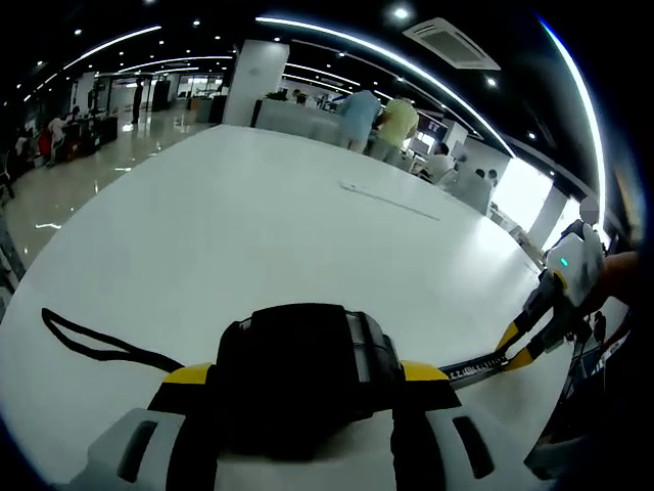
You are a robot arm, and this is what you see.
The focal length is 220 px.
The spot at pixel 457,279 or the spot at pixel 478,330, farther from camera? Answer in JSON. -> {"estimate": "spot at pixel 457,279"}
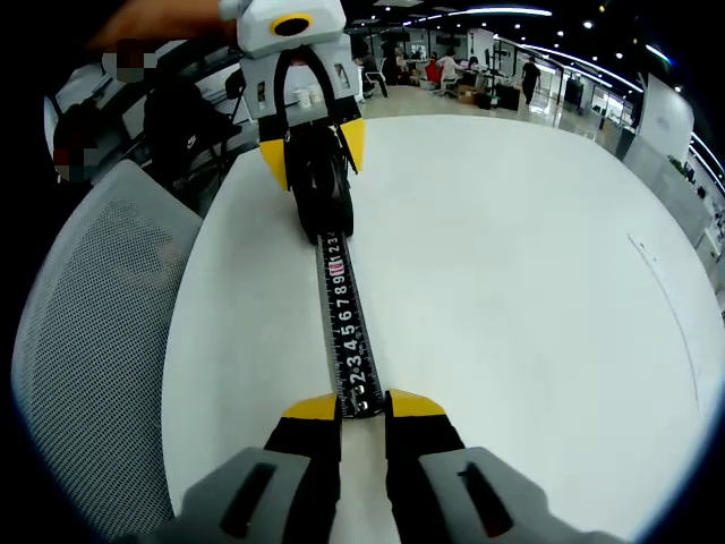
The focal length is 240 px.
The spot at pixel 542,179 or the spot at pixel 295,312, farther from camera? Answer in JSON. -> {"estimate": "spot at pixel 542,179"}
